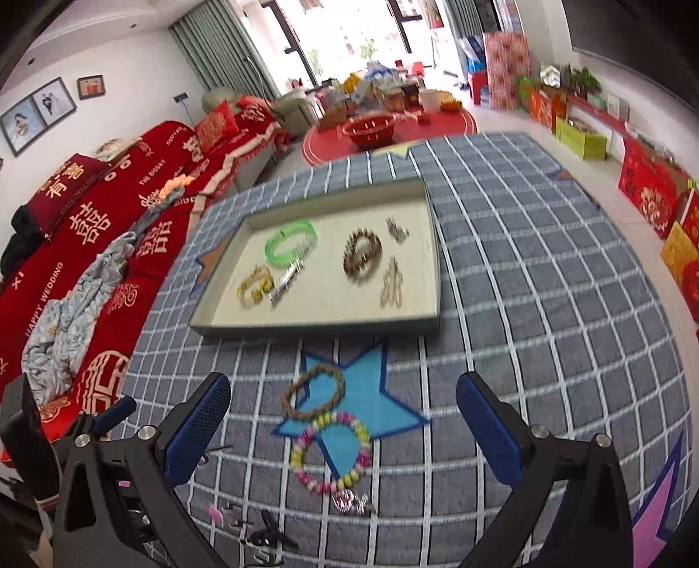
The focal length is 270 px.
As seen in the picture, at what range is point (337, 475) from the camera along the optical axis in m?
0.178

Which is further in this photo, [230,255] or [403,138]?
[403,138]

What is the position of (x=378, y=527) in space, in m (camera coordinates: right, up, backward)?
(0.026, -0.167, -0.143)

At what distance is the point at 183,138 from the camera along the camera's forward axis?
1.661m

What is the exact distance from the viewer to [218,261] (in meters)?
0.356

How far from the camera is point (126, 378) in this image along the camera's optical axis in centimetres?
33.9

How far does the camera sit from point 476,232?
269mm

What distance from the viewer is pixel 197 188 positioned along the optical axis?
1.172 m

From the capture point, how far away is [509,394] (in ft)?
0.551

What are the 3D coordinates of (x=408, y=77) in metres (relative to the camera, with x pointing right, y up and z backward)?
(0.342, 1.136, -1.004)

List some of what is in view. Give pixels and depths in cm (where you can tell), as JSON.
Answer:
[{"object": "coloured bead bracelet", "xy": [331, 452]}, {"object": "shallow tray", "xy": [315, 327], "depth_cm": 23.1}, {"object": "braided brown band", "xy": [313, 391]}, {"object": "small silver charm", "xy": [349, 500], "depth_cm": 15.8}]

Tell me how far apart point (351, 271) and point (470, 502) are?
0.814ft

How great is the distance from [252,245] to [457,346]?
0.331 meters

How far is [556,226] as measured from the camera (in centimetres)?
23.2

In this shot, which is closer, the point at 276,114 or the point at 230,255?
the point at 230,255

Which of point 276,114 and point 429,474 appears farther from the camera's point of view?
point 276,114

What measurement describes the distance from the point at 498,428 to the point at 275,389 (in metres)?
0.214

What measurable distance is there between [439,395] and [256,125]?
2.239 meters
